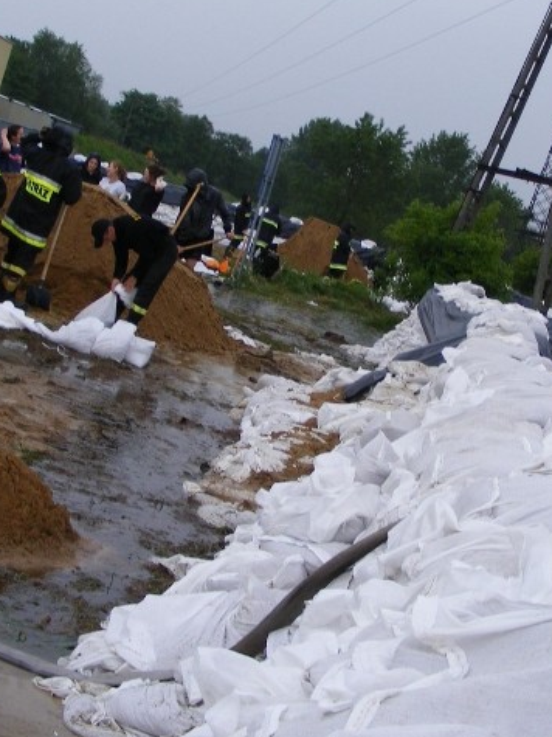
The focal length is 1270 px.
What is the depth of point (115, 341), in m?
9.453
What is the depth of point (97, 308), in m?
9.695
